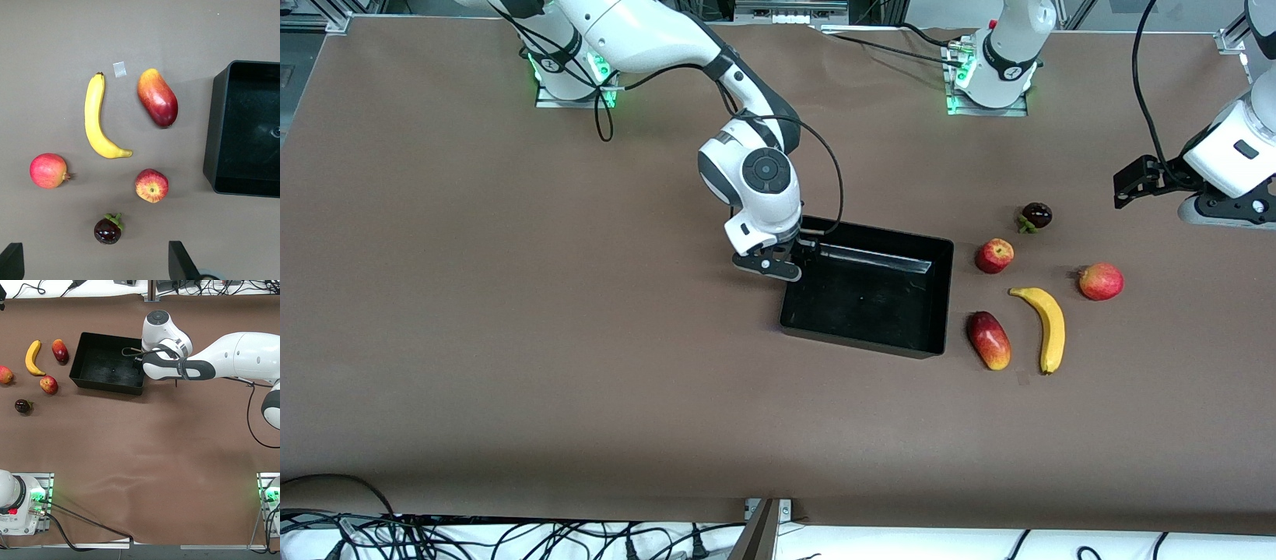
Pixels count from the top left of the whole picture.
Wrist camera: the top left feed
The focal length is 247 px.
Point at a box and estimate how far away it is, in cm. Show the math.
Position in the image: (215, 126)
Edge pixels: (258, 195), (264, 62)
Size in the image = sqrt((264 - 258)^2 + (195 - 62)^2) = 133 px
Actual size ≈ 24.4 cm
Distance from the camera = focal length * actual size / size in the image = 247 * 24.4 / 133 = 45.3 cm
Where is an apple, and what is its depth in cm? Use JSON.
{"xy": [152, 186], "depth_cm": 50.8}
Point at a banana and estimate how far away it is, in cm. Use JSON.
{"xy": [95, 123], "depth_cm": 52.7}
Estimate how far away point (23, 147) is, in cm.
57.1
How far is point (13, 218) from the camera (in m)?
0.605
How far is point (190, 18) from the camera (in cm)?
50.6
